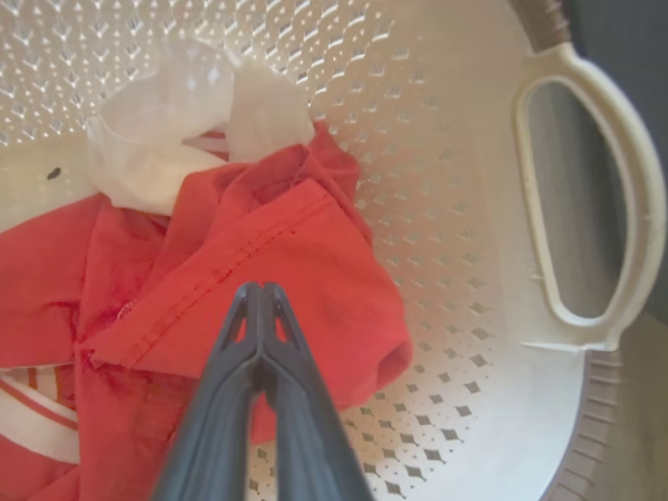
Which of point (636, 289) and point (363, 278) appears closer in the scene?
point (636, 289)

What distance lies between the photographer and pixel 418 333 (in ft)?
0.702

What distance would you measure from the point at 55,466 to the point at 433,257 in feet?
0.691

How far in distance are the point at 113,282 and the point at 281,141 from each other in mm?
116

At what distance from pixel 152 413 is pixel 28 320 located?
7.7 centimetres

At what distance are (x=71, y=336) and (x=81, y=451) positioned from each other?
55 mm

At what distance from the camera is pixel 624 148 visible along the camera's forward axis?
0.130m

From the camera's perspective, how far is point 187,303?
0.162 m

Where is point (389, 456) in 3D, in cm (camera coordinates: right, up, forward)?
(2.7, -10.4, 19.6)

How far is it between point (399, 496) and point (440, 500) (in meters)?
0.018

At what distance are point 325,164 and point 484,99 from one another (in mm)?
78

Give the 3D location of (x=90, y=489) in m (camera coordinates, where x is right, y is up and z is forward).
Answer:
(-0.107, -0.107, 0.150)

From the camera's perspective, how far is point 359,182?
213 mm

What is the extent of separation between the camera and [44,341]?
0.544 feet

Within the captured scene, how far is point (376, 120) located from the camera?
18.6cm

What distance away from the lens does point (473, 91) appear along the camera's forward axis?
0.157 m

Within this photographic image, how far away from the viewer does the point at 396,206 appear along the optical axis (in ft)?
0.672

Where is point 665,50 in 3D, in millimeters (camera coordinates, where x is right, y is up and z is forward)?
(253, 154, 317)

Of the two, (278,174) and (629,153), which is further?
(278,174)

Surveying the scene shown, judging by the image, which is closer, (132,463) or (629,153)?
(629,153)

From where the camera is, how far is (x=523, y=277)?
17.1 cm
